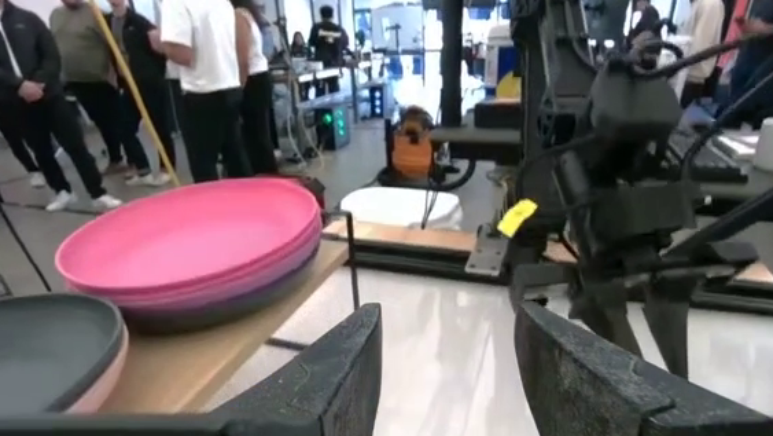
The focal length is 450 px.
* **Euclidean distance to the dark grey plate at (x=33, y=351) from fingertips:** 30 centimetres
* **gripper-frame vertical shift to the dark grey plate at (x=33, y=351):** down 10 centimetres
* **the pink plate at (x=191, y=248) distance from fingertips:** 33 centimetres
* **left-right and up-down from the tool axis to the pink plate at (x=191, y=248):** left 19 centimetres, then down 7 centimetres
